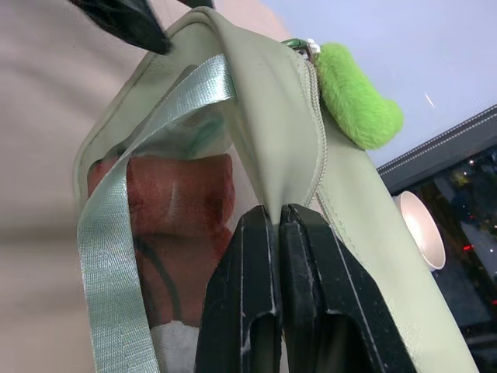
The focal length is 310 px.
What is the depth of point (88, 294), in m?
0.116
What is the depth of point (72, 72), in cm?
23.8
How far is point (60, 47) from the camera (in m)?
0.242
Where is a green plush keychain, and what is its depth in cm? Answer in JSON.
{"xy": [370, 118], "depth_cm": 15.1}
